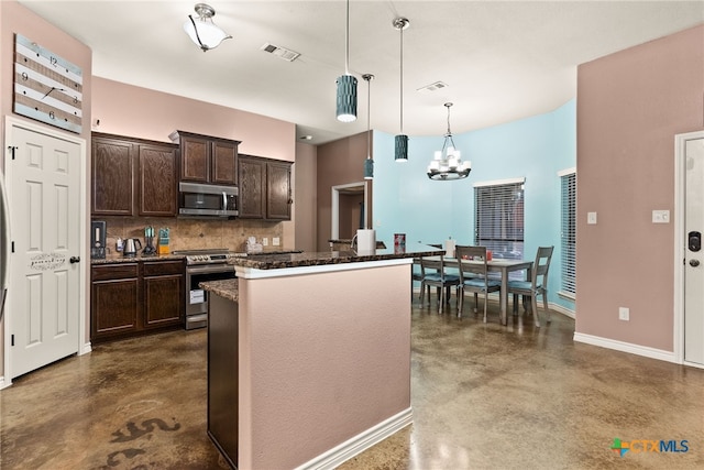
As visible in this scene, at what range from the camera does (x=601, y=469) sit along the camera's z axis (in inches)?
71.3

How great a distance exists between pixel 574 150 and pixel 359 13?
141 inches

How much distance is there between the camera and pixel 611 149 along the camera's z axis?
3.68 meters

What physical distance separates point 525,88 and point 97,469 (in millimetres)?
5301

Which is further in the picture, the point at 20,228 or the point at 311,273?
the point at 20,228

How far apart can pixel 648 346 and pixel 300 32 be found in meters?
4.35

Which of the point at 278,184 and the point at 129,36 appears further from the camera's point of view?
the point at 278,184

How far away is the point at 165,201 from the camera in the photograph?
436 cm

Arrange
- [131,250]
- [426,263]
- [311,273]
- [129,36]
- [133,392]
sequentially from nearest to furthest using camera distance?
[311,273] < [133,392] < [129,36] < [131,250] < [426,263]

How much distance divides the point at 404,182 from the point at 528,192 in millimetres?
2126

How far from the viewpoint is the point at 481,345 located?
374 cm

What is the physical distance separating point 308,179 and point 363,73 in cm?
346

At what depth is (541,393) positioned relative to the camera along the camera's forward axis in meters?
2.64

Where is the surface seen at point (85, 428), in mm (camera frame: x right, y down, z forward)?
(-1604, 1164, 2170)

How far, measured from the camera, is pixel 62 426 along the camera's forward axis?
7.20 ft

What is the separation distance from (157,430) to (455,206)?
19.3ft

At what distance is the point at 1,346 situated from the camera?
8.97 ft

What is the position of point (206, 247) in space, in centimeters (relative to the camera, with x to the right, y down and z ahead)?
(-201, 17, 498)

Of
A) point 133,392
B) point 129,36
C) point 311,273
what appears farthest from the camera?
point 129,36

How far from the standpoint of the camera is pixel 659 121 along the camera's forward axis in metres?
3.36

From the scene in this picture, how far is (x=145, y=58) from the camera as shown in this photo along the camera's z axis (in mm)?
3711

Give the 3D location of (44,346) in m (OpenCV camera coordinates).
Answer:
(-2.62, 0.95, 3.07)

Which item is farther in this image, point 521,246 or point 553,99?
point 521,246
